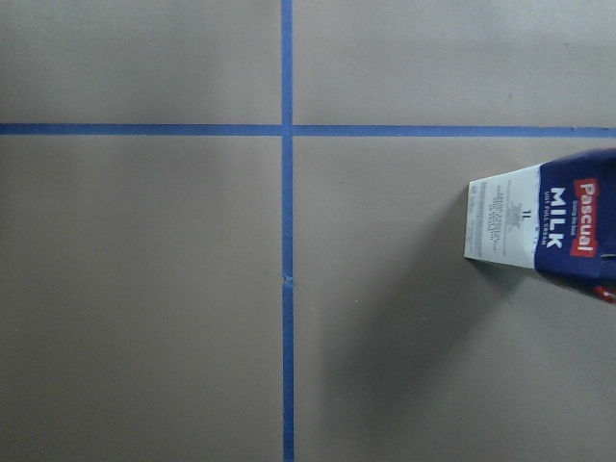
**Estimate how far from the lens pixel <426, 378> is. Measure in mm. Roughly is fine.**
414 millimeters

**How much distance separates the camera from pixel <95, 255>? Measure in mm. Roughly is fine.**
393 millimeters

**Between pixel <281, 69> and pixel <95, 255>, what's the distance? Measure in mm. Roughly is fine.**
232 millimeters

**Find the distance between pixel <457, 304> and the camera. Measure in mm. Roughly is fine.**
414 millimeters

**What's the depth to pixel <383, 196>? Measure in mm. Roughly is fine.**
407 millimeters

**In this picture, how far from the camera is pixel <281, 69>? Measure in mm. Roughly is fine.**
398 millimeters

**I need to know if pixel <59, 177> is closer than 500 millimeters to the camera.**
yes

